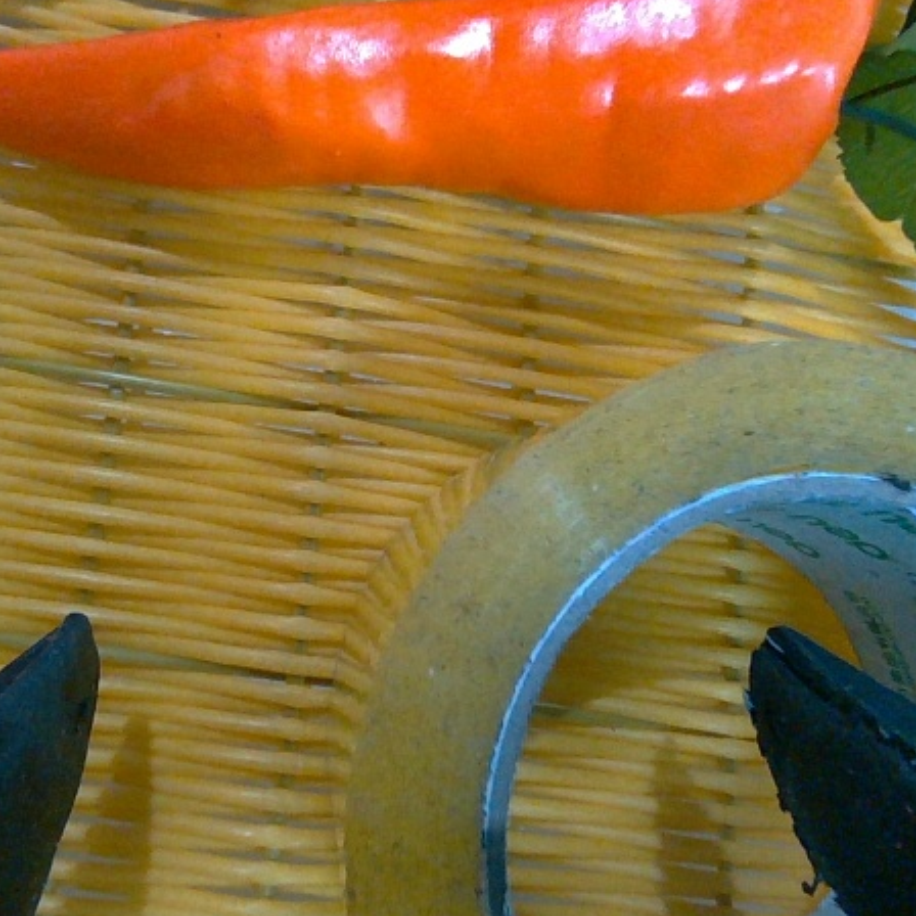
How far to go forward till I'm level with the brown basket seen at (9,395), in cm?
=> ~4.6 cm
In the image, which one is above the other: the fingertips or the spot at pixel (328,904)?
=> the fingertips
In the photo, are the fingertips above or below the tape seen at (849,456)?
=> below
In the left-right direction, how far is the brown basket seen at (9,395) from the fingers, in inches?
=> left by 2.5 in
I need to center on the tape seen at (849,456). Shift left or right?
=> right
